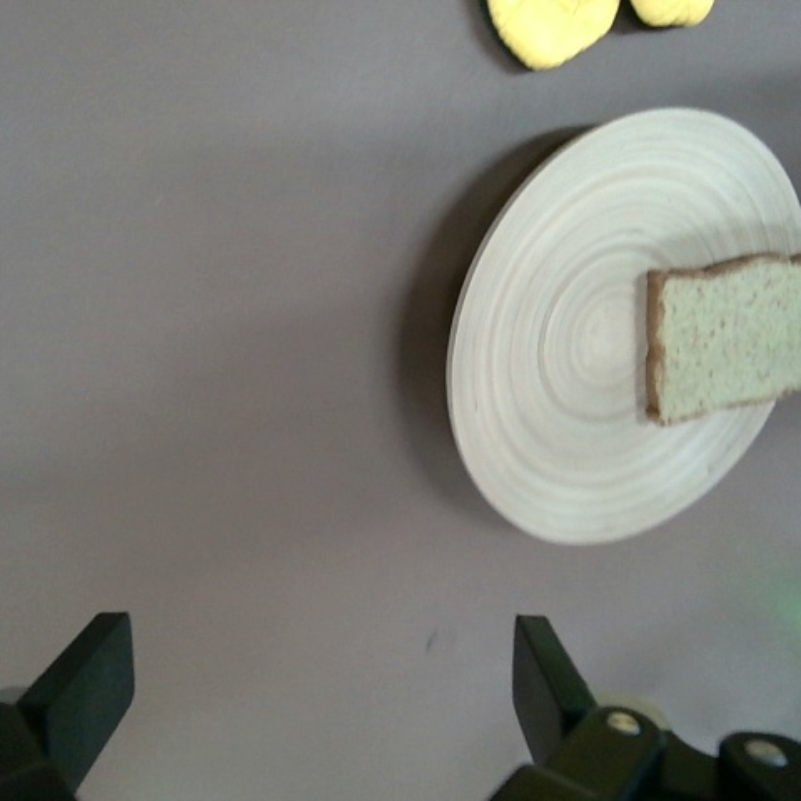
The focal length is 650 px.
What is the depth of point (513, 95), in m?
0.39
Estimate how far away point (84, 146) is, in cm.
32.1
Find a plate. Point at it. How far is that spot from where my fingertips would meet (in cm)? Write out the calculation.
Where the fingertips would meet: pixel (323, 652), depth ≈ 16.4 cm
Plate: pixel (664, 187), depth ≈ 42.5 cm
Forward = object depth − fingertip depth = 42.5 − 16.4 = 26.1 cm
Right of the fingertips ≈ 21.0 cm
Down from the fingertips ≈ -20.8 cm
Straight-line distance = √(forward² + right² + down²) = √(26.1² + 21.0² + (-20.8)²) = 39.4 cm
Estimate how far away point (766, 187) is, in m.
0.44
